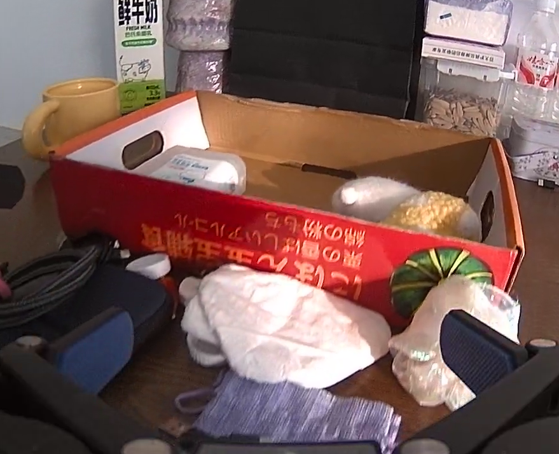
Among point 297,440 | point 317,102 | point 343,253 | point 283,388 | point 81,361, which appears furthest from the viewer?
point 317,102

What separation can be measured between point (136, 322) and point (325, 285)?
0.11 meters

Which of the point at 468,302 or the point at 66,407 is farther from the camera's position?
the point at 468,302

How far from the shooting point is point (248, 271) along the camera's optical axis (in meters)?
0.28

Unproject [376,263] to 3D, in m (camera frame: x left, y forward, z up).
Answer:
(-0.055, 0.264, -0.021)

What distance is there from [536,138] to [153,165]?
43.1 centimetres

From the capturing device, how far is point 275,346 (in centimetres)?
23.6

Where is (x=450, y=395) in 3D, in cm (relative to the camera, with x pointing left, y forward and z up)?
(-8.3, 21.0, -8.3)

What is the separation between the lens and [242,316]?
249 mm

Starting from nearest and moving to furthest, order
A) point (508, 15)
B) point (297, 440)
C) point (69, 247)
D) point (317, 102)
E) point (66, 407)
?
point (66, 407) → point (297, 440) → point (69, 247) → point (508, 15) → point (317, 102)

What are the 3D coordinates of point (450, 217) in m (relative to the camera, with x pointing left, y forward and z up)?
(-0.112, 0.296, 0.005)

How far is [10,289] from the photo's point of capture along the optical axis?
27.0 cm

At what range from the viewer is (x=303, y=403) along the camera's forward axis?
0.22 m

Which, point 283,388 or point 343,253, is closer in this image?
point 283,388

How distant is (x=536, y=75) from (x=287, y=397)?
1.759ft

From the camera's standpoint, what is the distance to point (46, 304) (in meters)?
0.23

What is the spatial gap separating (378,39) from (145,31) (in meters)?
0.33

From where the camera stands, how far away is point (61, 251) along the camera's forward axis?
293 mm

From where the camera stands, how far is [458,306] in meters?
0.22

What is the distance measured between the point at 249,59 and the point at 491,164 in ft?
1.25

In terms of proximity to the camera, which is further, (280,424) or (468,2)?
(468,2)

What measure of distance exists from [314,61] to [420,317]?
452 mm

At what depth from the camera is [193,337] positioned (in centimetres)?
24.8
